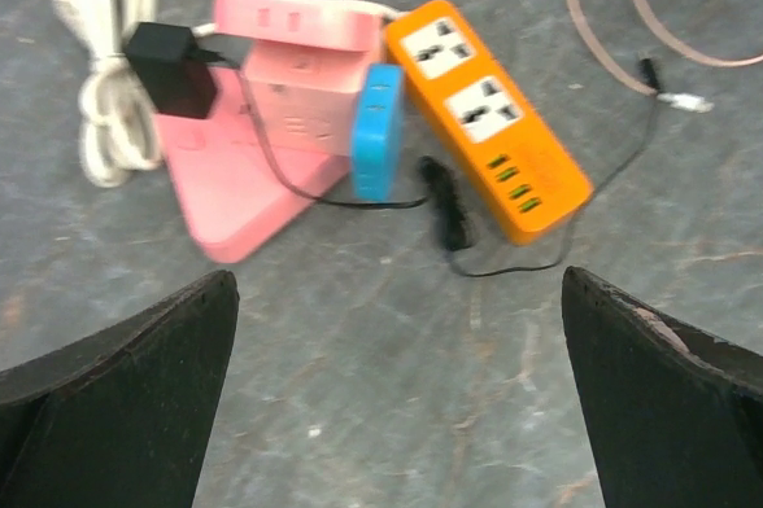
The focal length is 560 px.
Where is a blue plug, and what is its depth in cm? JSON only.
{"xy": [378, 132], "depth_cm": 25.9}
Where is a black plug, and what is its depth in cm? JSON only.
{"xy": [170, 70], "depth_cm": 29.0}
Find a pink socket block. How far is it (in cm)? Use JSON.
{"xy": [292, 95], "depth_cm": 27.4}
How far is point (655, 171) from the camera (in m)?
0.351
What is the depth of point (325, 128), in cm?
29.6
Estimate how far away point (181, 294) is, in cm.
12.4
